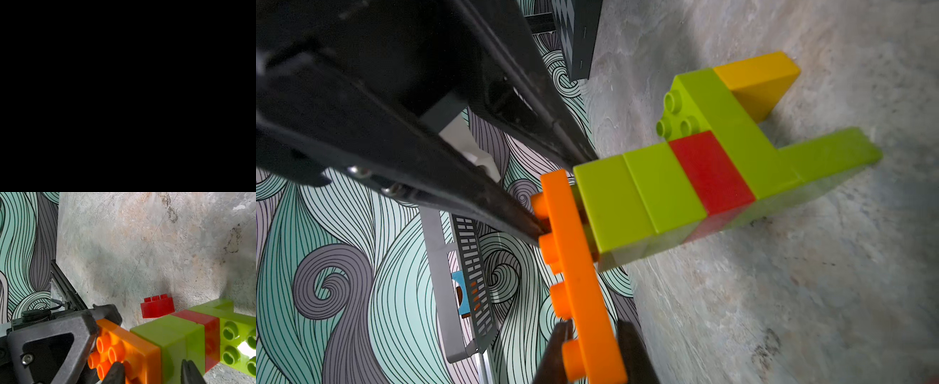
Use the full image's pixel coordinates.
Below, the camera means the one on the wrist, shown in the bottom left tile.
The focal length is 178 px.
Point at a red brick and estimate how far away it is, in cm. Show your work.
Pixel: (157, 307)
Endpoints: (141, 309), (173, 303)
Apparent size = √((173 - 141)² + (309 - 303)²) = 33 px
Actual size ≈ 4.2 cm
Distance = focal length · actual size / apparent size = 178 · 4.2 / 33 = 22.7 cm
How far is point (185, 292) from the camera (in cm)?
21.7
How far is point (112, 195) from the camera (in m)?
0.324
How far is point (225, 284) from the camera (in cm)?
18.0
